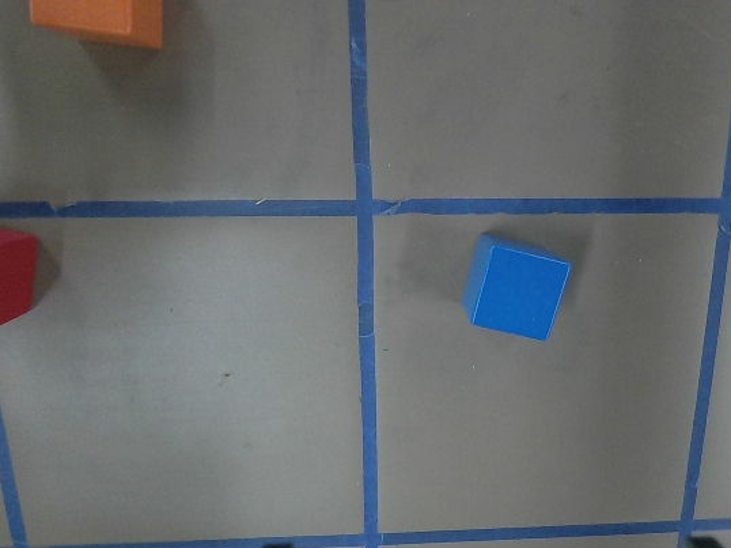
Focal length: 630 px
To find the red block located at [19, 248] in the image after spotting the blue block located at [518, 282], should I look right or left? Left.
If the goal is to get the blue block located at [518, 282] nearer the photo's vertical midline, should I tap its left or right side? Right.
